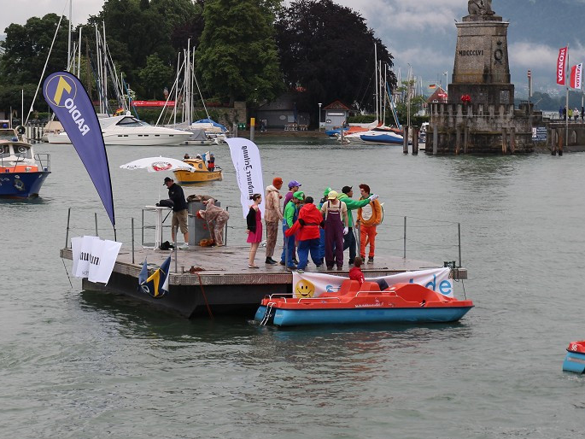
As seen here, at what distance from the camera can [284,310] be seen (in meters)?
24.4

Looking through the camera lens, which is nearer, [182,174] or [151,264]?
[151,264]

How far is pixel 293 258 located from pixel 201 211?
4.09 metres

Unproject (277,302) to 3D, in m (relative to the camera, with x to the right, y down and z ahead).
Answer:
(-0.28, 1.63, 24.49)

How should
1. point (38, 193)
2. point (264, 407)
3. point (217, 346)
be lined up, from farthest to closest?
point (38, 193), point (217, 346), point (264, 407)

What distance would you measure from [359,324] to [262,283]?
212 cm

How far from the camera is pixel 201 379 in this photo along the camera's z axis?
21198mm

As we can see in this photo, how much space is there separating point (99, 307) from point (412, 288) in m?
7.29

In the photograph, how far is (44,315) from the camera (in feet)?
89.0

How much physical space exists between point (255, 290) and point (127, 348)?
3206mm

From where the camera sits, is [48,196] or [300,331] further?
[48,196]

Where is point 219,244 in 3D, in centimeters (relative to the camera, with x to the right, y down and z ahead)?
(-172, 60, 2971)

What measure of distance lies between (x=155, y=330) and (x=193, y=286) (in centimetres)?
119

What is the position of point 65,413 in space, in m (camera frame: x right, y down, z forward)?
(-3.49, 2.99, 19.20)

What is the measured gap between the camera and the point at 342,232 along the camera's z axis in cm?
2621

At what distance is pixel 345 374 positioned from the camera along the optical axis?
21453 mm

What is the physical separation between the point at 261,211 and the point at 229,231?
15297 mm

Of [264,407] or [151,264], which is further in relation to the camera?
[151,264]

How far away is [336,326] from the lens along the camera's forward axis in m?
24.9

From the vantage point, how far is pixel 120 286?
94.3ft

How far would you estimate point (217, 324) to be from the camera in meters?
25.3

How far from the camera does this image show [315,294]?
24.9 metres

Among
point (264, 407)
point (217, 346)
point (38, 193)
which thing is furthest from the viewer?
point (38, 193)
